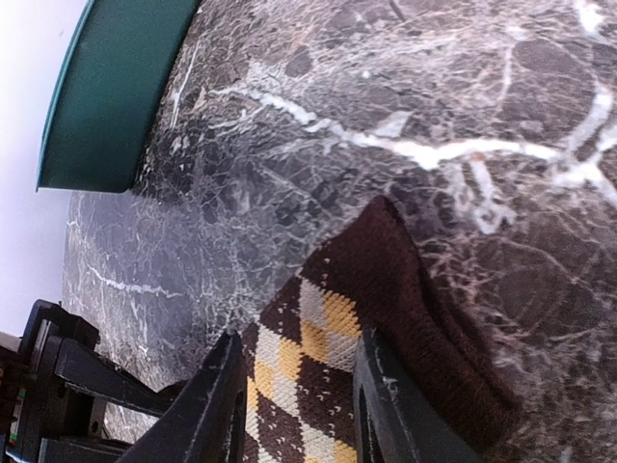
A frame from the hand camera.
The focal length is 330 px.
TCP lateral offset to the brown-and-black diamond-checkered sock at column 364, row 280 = 1.8 cm right.
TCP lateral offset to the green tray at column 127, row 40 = 13.0 cm left.
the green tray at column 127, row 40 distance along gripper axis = 18.8 cm.
